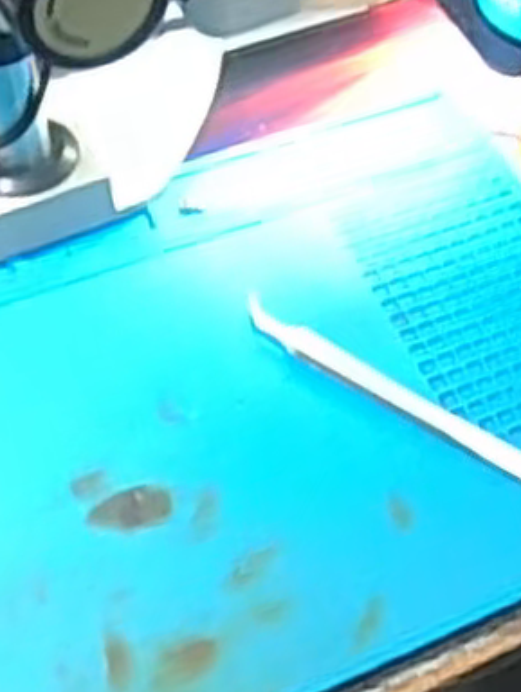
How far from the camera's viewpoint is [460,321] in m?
0.500

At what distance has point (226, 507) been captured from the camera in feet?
1.497

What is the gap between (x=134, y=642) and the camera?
0.429m

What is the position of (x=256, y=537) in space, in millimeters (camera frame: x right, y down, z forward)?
(-1, 65, 450)

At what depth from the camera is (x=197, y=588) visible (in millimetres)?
441

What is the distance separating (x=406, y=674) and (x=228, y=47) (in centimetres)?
30.1

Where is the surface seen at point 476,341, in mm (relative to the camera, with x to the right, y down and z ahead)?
(83, -2, 495)

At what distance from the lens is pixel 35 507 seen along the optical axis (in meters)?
0.457

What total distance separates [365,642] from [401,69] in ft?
0.897

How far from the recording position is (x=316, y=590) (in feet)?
1.437

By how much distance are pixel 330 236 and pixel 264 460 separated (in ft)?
0.350

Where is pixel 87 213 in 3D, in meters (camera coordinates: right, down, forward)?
(-0.068, -0.053, 0.523)

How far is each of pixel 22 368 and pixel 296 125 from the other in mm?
164

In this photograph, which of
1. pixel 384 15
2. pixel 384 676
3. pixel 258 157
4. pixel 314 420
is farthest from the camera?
pixel 384 15

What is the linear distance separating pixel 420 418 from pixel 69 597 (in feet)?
0.445

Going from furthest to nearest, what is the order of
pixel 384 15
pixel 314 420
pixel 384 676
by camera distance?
pixel 384 15 > pixel 314 420 > pixel 384 676

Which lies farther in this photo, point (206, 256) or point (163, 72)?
point (163, 72)

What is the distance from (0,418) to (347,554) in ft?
0.436

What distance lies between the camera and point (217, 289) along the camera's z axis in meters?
0.506

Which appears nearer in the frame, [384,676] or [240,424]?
[384,676]

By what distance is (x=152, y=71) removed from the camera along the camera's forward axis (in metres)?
0.579

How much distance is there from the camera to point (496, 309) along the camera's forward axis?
50.4cm

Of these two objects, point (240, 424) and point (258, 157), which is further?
point (258, 157)
